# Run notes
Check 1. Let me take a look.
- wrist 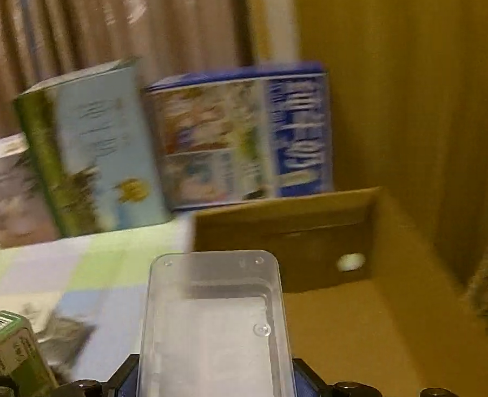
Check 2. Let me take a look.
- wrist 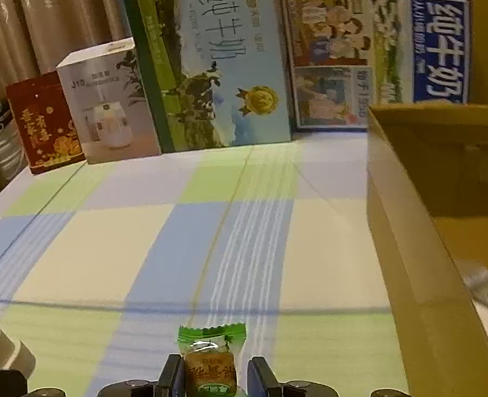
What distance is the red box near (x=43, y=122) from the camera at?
About 61.6 centimeters.

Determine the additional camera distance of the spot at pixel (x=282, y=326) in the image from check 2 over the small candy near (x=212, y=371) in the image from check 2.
About 18.8 centimeters.

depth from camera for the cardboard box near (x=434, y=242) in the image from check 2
About 18.9 centimeters.

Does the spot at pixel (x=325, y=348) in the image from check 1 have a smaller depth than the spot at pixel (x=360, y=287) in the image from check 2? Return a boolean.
False

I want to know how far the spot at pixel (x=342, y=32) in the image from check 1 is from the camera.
About 65.8 centimeters.

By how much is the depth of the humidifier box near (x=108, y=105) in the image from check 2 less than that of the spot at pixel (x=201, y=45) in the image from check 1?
85.5 centimeters.

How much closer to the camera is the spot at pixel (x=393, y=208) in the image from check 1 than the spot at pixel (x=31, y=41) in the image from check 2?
100.5 centimeters.

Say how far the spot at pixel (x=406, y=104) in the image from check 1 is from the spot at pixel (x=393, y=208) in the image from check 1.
About 40.7 centimeters.

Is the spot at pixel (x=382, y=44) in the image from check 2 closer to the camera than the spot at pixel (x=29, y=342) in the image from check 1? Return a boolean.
False

